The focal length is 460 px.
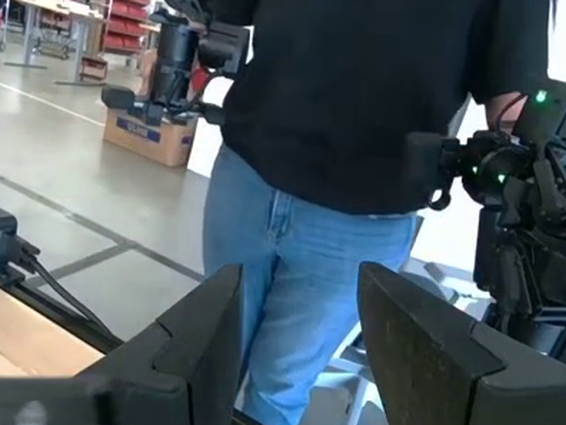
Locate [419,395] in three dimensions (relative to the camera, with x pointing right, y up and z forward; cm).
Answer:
(2.2, -3.0, 7.7)

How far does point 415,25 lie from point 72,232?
2.111 m

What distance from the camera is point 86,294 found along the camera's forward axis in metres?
1.813

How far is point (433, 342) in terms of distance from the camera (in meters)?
0.071

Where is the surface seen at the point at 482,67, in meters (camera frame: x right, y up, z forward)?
(0.242, 0.176, 0.567)

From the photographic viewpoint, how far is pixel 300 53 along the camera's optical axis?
1.957 feet

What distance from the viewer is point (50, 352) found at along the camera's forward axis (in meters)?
0.341

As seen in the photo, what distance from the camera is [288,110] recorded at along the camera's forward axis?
61.6cm

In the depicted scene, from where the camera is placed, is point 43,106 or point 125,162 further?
point 43,106

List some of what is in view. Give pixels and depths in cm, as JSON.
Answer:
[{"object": "person", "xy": [378, 113], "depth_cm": 58.2}]

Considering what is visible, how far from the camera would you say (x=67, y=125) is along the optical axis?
13.025ft

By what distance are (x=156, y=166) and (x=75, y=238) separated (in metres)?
1.490

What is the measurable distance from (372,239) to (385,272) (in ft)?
1.801

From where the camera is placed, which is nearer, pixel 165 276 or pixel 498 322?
pixel 498 322

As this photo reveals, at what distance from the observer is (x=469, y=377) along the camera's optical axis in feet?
0.202

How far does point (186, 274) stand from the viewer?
2.180m

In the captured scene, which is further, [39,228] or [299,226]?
[39,228]

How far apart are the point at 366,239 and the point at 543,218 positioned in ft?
0.894
